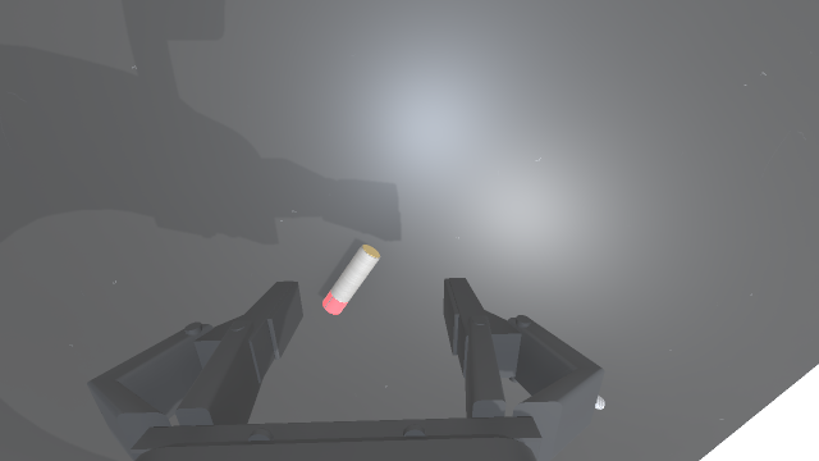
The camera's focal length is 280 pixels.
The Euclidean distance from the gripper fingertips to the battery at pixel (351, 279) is 4.9 centimeters.
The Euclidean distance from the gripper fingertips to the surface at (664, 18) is 21.2 centimeters.
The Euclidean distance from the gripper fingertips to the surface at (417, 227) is 6.5 centimeters.
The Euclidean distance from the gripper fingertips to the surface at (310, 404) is 15.9 centimeters.
